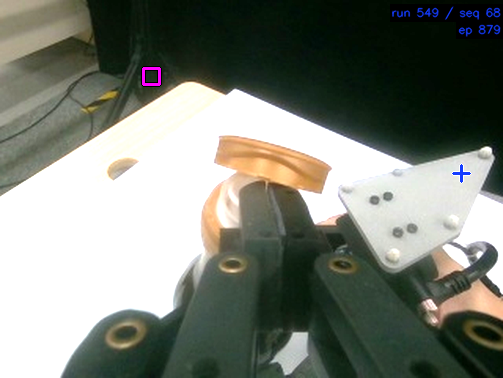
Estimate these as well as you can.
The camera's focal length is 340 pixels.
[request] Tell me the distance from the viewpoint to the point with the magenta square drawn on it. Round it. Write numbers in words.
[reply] one hundred fifty centimetres
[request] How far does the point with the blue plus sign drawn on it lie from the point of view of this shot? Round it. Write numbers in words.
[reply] sixteen centimetres
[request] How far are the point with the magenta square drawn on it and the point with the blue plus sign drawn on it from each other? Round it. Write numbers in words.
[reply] one hundred fifty-two centimetres
